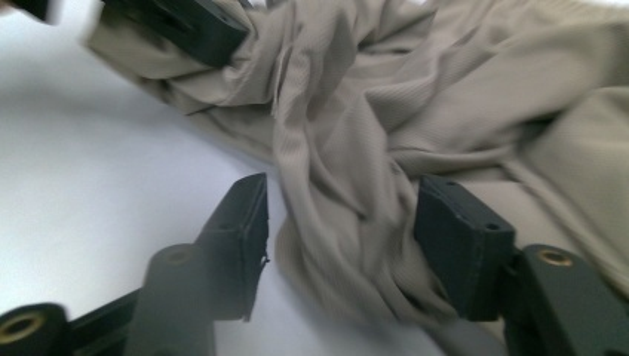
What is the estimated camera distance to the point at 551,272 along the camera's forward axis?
60mm

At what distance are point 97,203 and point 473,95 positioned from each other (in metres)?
0.161

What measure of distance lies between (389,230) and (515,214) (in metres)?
0.037

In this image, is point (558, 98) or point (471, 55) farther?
point (471, 55)

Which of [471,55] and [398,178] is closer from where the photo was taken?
[398,178]

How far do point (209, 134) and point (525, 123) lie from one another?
5.40 inches

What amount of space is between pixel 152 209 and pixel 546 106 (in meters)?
0.155

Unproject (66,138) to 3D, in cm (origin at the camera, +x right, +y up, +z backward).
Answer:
(-12.8, 2.0, -16.6)

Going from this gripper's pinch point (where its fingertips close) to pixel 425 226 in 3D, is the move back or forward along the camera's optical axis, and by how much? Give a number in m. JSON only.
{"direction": "back", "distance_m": 0.024}

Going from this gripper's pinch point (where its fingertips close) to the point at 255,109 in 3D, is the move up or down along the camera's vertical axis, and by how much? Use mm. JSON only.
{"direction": "up", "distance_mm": 39}

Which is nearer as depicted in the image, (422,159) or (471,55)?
(422,159)

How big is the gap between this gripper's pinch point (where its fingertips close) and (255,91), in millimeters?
58

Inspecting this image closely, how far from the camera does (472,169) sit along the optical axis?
10.5 centimetres

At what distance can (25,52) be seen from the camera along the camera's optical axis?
206 mm

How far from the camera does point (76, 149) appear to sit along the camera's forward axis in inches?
6.37

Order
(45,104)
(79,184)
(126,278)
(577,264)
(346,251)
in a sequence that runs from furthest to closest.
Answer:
(45,104) > (79,184) > (126,278) > (346,251) > (577,264)

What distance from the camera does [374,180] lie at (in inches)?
3.77

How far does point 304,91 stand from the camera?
0.107 m

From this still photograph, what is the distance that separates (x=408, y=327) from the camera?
9.1 centimetres

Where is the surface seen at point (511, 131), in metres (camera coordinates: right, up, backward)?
(0.064, 0.015, -0.103)

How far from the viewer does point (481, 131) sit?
0.102m

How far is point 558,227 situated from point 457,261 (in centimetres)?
3.7

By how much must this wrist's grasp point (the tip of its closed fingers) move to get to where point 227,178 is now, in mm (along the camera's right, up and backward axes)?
(-48, 6, -33)

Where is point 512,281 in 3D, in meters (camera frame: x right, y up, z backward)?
(0.041, -0.021, -0.066)

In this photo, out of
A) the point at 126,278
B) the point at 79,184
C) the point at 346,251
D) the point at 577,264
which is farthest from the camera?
the point at 79,184

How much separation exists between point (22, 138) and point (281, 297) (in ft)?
0.538

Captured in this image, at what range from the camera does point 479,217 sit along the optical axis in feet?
0.241
